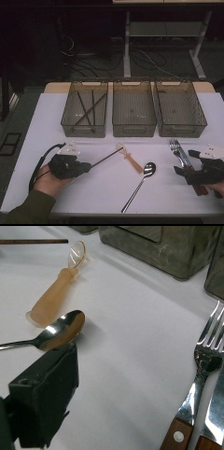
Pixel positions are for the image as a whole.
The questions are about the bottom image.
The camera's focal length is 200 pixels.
Between the spot at (48, 318) and the spot at (23, 374), the object deeper in the scene is the spot at (48, 318).
The fork located at (207, 352) sits 15.0 cm from the camera.
The metal spoon located at (56, 332) and the fork located at (207, 352) are 12.0 cm apart.
The z-distance from the camera to the metal spoon located at (56, 332) is 16.8 cm.
The spot at (63, 341) lies at roughly 16.8 cm from the camera.
As for the spot at (202, 427) and the spot at (63, 318), the farther away is the spot at (63, 318).
